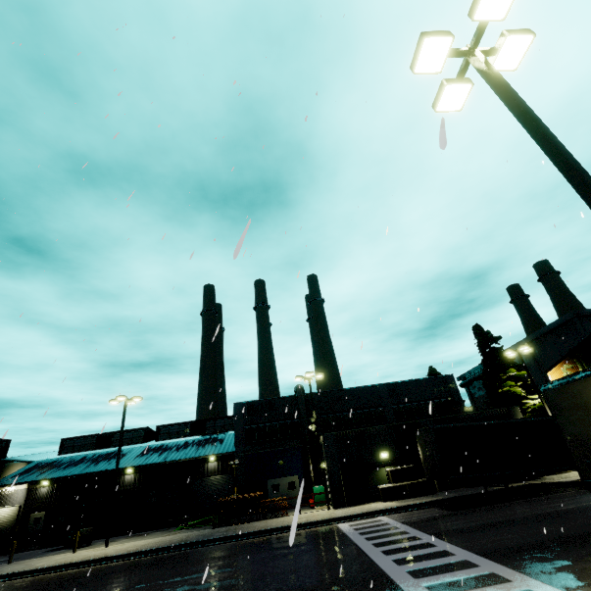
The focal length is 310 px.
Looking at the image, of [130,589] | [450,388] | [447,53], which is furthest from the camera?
[450,388]

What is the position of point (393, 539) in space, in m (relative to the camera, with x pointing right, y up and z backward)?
(4.02, -9.99, -12.95)

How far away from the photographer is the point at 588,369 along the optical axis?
8.87m

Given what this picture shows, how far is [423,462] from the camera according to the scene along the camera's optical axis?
65.0 ft

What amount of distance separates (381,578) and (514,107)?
11880 millimetres

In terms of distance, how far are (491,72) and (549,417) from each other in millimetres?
21231

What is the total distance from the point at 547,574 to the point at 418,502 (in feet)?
46.8

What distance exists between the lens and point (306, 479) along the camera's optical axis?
30.8 metres

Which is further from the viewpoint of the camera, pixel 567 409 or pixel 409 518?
pixel 409 518

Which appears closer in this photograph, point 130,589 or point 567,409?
point 567,409

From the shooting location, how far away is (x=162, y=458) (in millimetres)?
33396

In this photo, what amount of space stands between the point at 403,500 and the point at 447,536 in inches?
441

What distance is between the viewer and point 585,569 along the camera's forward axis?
7.38 meters

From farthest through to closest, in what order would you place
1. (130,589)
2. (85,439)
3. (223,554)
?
1. (85,439)
2. (223,554)
3. (130,589)

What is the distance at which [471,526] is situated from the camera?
13.0m

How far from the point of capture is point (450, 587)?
7595 mm

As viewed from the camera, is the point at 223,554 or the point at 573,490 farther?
the point at 573,490

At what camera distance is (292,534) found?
1.14m

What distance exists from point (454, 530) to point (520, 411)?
21.5 meters

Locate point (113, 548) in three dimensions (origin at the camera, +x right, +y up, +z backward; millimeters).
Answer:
(-11916, -16552, -20868)

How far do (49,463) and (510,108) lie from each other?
49386 mm

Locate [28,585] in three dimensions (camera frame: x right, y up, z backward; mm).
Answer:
(-12604, -13729, -15146)

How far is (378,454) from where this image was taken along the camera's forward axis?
977 inches
